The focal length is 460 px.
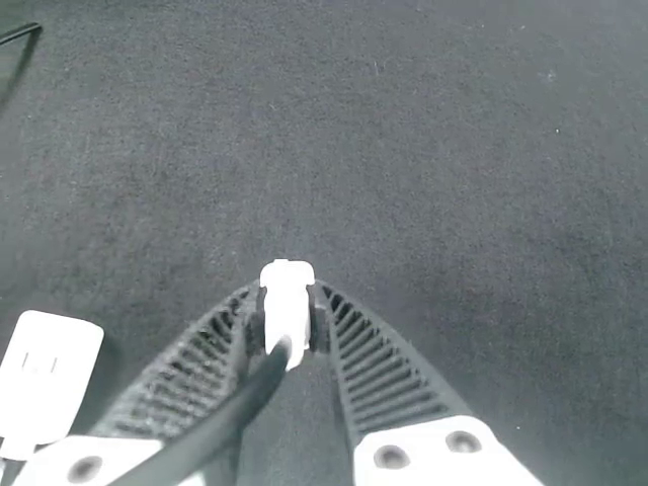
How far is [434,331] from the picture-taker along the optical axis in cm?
20.9

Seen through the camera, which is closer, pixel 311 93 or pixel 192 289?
pixel 192 289

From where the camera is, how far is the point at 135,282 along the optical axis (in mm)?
214

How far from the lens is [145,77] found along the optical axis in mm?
252

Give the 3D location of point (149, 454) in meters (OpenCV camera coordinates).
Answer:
(-0.027, 0.035, 0.073)

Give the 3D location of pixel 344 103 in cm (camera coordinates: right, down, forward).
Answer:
(1.4, -7.2, 24.9)

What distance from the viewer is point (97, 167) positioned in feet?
0.765

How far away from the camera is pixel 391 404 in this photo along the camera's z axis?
86 millimetres

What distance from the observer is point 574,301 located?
215 millimetres

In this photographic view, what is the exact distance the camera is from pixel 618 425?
0.198 m

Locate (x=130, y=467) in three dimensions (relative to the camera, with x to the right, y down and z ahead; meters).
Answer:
(-0.029, 0.036, 0.071)

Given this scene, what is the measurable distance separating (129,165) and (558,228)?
8.52 inches

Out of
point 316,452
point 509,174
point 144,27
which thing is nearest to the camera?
point 316,452

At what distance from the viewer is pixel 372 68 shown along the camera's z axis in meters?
0.257

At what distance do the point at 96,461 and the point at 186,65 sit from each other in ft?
0.744

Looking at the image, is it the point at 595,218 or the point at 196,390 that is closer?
the point at 196,390

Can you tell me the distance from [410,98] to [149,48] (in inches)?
5.83

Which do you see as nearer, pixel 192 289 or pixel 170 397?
pixel 170 397

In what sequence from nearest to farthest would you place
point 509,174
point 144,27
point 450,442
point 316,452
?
point 450,442
point 316,452
point 509,174
point 144,27

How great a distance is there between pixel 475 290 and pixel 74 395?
179mm

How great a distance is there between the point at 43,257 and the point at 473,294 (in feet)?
0.664

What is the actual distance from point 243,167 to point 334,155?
47 mm

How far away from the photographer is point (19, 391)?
0.181 m
